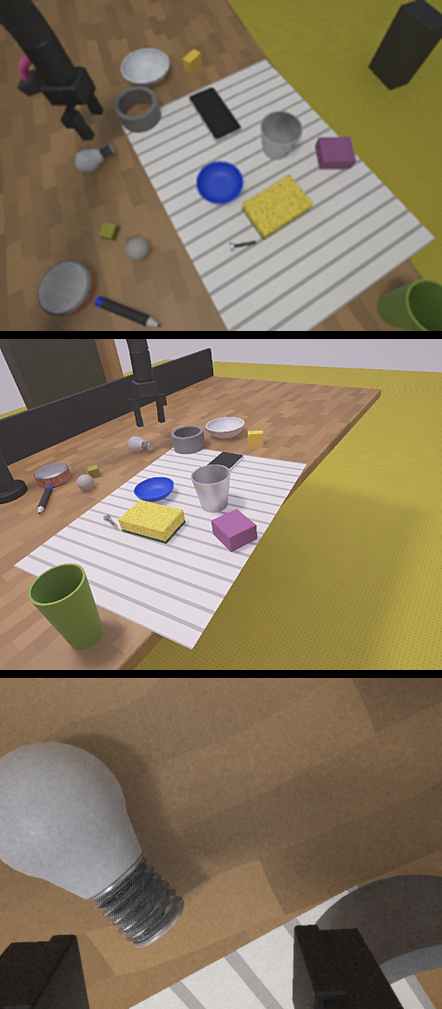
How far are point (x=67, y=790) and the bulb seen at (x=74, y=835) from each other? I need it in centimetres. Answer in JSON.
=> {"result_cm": 1.3}
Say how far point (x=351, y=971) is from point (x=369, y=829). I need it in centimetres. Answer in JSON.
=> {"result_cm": 9.5}
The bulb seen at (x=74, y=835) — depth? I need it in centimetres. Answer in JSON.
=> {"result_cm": 13.0}
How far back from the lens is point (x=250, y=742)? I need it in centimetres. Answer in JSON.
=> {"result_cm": 15.7}
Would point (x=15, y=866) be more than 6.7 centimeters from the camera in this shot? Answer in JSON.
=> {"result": true}
